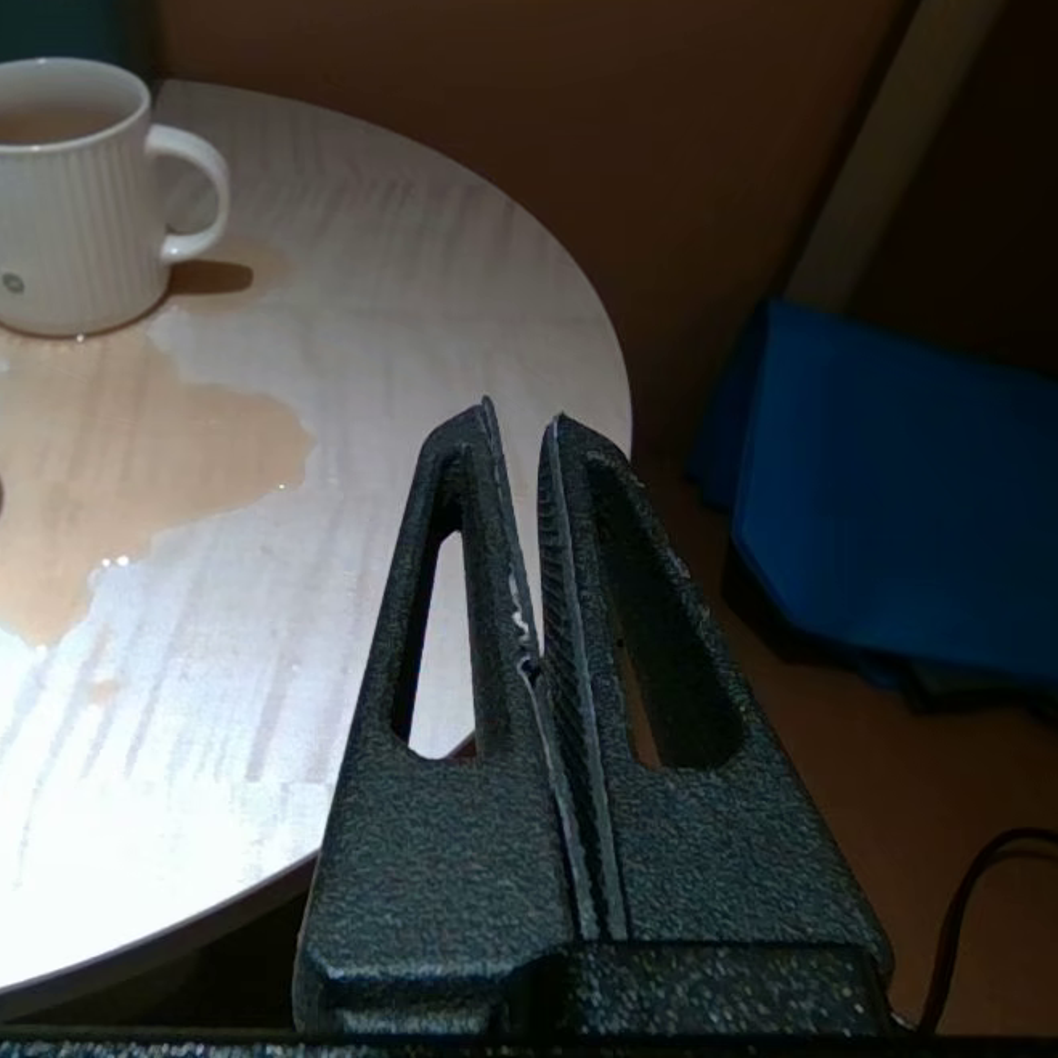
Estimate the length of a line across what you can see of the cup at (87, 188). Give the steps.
Real size ≈ 12.6 cm
Edge pixels: (51, 59), (126, 323)
Size in pixels = √((126 - 51)² + (323 - 59)²) = 274 px
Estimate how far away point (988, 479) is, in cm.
68.1
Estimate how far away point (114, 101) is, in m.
0.468
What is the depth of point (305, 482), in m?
0.407
